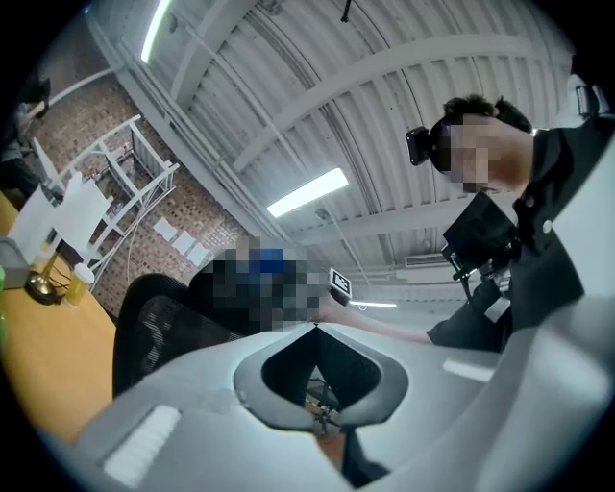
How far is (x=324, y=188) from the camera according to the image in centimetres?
136.4

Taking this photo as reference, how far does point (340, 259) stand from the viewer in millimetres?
3125

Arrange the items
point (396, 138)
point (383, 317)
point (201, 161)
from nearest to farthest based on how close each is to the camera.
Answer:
point (396, 138)
point (201, 161)
point (383, 317)

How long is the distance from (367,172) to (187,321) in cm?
295.3

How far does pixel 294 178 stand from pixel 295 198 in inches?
24.71

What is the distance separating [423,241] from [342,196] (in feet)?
4.828

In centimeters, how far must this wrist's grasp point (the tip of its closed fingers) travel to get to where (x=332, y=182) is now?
135.9

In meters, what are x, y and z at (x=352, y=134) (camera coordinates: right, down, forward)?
(0.457, -1.261, 1.322)

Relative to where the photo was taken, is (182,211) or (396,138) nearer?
(396,138)

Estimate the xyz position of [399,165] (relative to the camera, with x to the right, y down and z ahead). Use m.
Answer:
(1.015, -0.950, 1.382)

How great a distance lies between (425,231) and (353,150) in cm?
154.1

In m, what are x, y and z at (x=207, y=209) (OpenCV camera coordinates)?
(-1.631, -0.624, 1.969)

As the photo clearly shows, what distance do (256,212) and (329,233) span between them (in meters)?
1.274

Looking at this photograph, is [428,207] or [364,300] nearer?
[428,207]

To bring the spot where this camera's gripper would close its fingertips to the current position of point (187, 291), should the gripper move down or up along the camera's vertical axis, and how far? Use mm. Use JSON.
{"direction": "down", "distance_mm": 37}

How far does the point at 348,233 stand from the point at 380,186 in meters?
0.808

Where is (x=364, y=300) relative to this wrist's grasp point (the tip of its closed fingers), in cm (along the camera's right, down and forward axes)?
(163.5, 152.5, 402.0)

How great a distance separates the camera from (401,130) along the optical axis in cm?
108.4

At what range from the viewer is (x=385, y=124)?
1114mm

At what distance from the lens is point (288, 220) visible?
280.5 cm

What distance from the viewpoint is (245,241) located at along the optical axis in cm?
245.0

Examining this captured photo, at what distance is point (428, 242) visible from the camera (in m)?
1.883

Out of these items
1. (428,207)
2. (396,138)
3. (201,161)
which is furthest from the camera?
(201,161)

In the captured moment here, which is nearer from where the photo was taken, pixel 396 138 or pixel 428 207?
pixel 396 138

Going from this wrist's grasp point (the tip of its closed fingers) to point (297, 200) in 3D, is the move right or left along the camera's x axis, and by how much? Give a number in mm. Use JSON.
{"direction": "left", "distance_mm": 157}

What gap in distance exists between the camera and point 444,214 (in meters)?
1.357

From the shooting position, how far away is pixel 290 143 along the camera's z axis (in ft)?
5.364
